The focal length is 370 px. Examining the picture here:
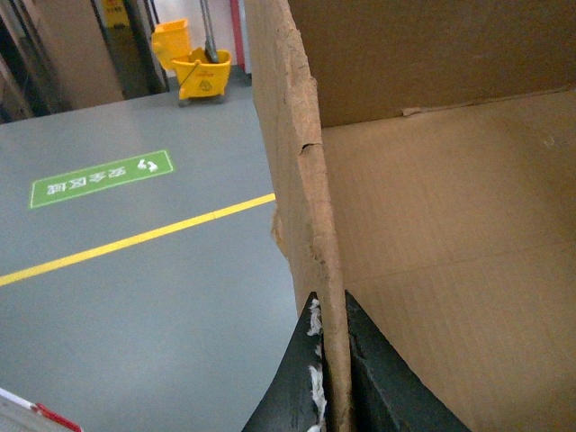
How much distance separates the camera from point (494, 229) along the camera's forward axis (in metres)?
0.295

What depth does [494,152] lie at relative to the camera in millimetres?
330

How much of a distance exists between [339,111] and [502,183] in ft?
0.511

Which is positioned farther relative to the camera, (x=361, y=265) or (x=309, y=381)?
(x=361, y=265)

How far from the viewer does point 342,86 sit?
298 millimetres

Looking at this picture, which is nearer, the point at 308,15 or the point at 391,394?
the point at 391,394

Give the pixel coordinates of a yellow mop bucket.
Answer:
(200, 73)

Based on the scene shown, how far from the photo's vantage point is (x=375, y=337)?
0.076 meters

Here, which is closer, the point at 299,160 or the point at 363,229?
the point at 299,160

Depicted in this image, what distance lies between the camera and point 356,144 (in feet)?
1.098

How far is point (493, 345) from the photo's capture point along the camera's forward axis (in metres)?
0.250

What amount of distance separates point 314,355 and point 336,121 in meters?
0.293

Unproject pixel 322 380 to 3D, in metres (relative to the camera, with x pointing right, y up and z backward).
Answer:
(0.005, -0.033, -0.076)

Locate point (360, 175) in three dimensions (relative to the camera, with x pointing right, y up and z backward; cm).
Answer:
(5.6, 4.3, -32.0)

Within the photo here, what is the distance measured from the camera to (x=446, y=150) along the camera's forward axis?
1.087ft

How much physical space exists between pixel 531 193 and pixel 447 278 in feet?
0.381

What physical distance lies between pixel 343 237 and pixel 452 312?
97 millimetres

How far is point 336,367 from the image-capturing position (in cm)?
7.5
